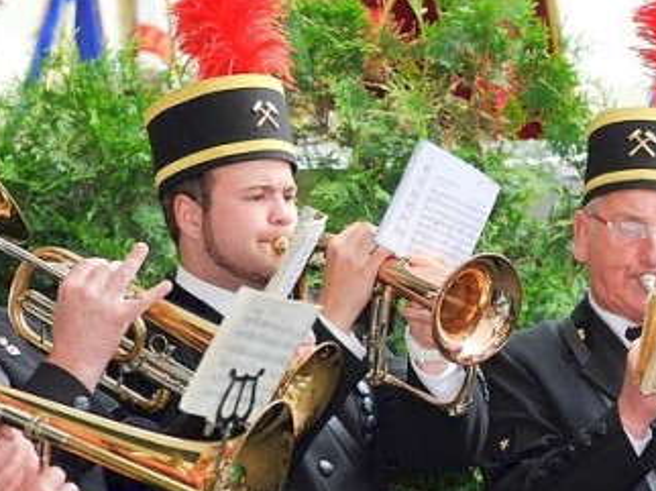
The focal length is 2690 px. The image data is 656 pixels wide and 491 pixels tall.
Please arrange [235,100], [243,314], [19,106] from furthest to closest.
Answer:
[19,106], [235,100], [243,314]

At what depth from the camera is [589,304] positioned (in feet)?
21.2

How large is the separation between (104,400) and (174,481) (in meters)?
0.67

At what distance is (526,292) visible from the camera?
718 centimetres

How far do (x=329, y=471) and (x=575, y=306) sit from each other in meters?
0.95

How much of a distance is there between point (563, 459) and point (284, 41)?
149 cm

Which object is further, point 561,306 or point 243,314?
point 561,306

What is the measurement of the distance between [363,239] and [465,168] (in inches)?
11.4

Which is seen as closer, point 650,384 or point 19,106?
point 650,384

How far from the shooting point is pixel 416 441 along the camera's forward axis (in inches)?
243

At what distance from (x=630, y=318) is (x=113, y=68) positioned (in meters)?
2.10

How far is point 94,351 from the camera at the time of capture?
560cm

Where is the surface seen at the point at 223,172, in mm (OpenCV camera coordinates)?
(-247, -173, 6392)

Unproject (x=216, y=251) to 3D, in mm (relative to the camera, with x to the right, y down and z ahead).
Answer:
(-259, 14, 6333)

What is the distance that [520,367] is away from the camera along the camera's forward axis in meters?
6.43

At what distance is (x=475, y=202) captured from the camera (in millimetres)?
6121

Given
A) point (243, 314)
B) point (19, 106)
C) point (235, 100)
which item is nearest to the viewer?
point (243, 314)

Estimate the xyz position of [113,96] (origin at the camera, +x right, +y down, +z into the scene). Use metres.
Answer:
(-0.60, -0.42, 7.60)

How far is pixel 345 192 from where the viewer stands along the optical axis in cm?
707

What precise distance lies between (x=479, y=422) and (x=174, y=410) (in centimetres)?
71

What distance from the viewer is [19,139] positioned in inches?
301

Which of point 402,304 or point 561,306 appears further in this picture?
point 561,306

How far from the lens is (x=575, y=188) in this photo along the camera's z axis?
7277 millimetres
